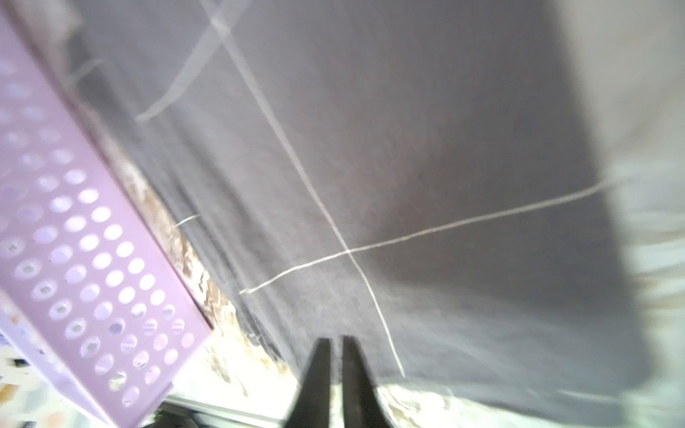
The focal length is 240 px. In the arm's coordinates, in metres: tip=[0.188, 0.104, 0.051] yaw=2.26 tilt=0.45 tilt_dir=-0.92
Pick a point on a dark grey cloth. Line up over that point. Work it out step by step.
Dark grey cloth: at (419, 97)
Going straight down, the gripper lands at: (369, 289)
Gap right in the picture ≈ 0.015 m
Gap up in the picture ≈ 0.085 m
Picture right, in the arm's axes = (cos(yaw), sin(yaw)) = (cos(2.26), sin(2.26)) = (-0.636, 0.772)
Picture up, in the arm's axes = (-sin(yaw), cos(yaw)) = (-0.772, -0.636)
Move = gap right × picture right + gap up × picture up = 0.015 × (-0.636, 0.772) + 0.085 × (-0.772, -0.636) = (-0.075, -0.042) m
Goal = tip + move = (0.188, 0.104) + (-0.075, -0.042) = (0.113, 0.062) m
Length of the move = √((-0.075)² + (-0.042)²) = 0.086 m
Lined up to begin with (within 0.02 m)? 0.086 ≥ 0.02, so no
